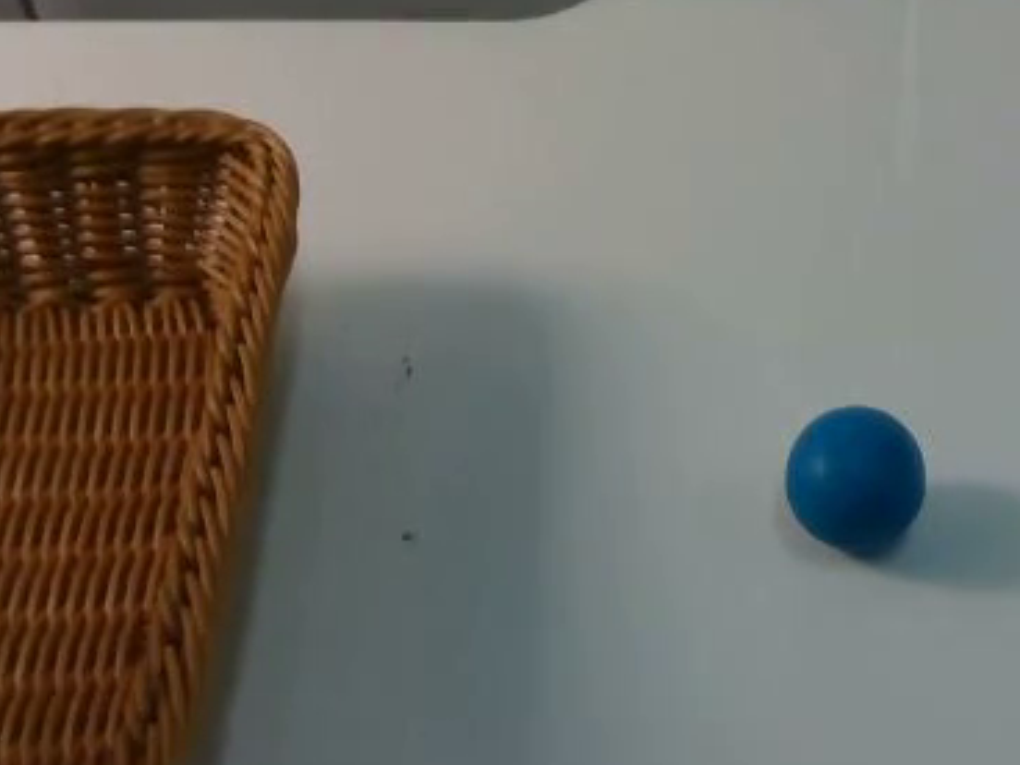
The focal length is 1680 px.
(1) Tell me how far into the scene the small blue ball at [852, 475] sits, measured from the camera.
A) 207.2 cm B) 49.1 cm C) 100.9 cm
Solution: B)
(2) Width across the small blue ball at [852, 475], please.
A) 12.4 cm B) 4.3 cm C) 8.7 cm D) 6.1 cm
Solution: B)
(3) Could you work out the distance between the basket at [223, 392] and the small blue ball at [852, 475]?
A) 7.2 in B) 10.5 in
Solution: A)
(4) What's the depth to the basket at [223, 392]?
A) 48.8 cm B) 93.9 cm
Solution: A)
